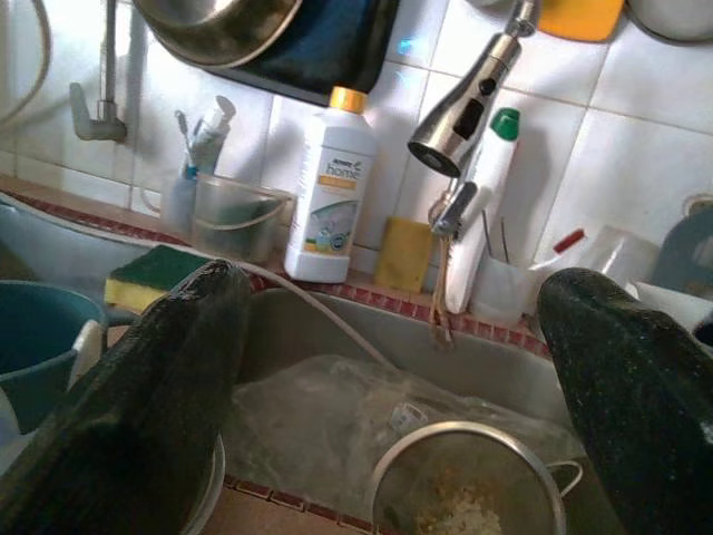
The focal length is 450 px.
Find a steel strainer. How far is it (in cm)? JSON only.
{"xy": [468, 489], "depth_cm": 45.3}
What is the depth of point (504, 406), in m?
0.543
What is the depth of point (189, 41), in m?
0.518
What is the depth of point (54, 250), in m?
0.597
